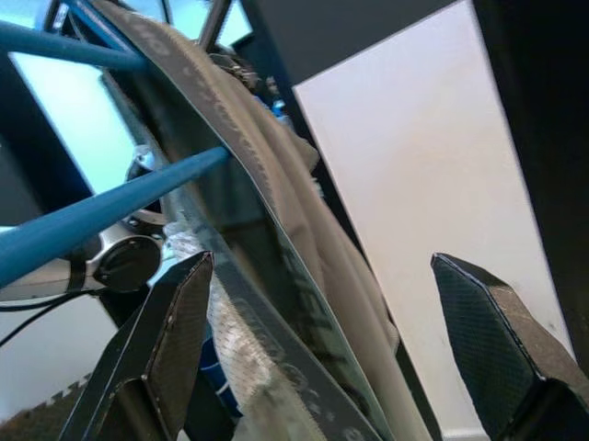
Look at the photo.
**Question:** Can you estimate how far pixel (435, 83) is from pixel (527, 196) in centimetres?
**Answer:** 26.9 cm

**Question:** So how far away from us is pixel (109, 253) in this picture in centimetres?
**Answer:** 37.1 cm

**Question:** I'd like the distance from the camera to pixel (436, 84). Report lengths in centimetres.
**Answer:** 66.5 cm

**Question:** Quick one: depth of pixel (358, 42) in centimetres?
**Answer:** 64.0 cm

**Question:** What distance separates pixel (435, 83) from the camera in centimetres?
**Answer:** 66.5 cm

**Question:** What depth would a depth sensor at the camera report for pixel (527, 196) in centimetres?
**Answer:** 68.7 cm

